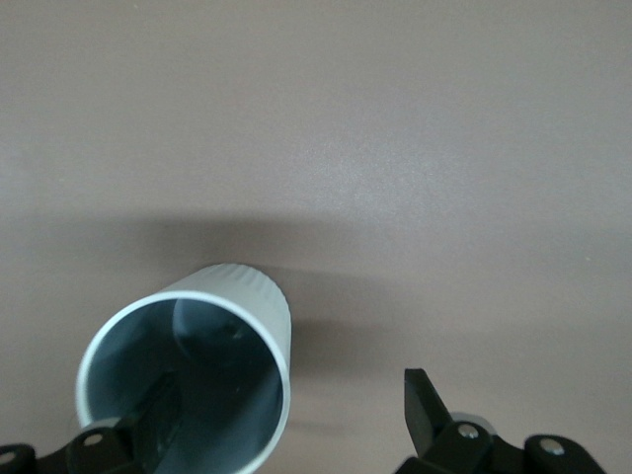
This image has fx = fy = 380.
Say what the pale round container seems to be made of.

Probably plastic

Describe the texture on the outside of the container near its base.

Fine ridges or grooves

What's the camera's distance to point 80,113? Measure in inches. Roughly is fine.

9 in from the camera.

Depth to point 330,322, please. Measure in inches. Roughly is fine.

I'd estimate 9 in.

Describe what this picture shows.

An open, pale cylindrical container sits on a plain greyish-beige surface, with black gripper fingers at the bottom of the view, one of them reaching over the container's rim.

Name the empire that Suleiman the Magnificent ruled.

Suleiman the Magnificent ruled the Ottoman Empire.

Range to the cup at 197,375? Measure in inches. Roughly is fine.

9 in from the camera.

